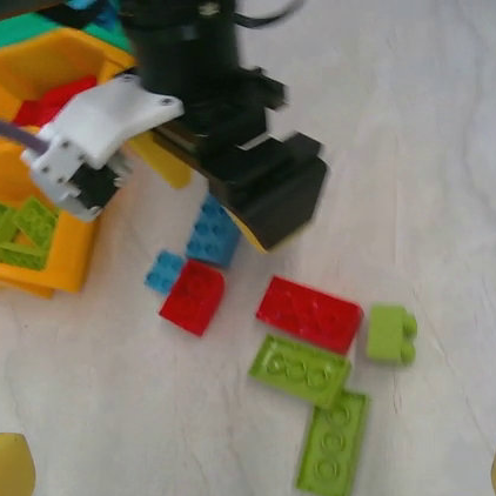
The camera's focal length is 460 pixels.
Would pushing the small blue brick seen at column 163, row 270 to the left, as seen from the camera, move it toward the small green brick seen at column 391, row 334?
no
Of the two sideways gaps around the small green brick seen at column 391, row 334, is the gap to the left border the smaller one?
no
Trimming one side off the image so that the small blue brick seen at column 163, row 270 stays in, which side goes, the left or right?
right
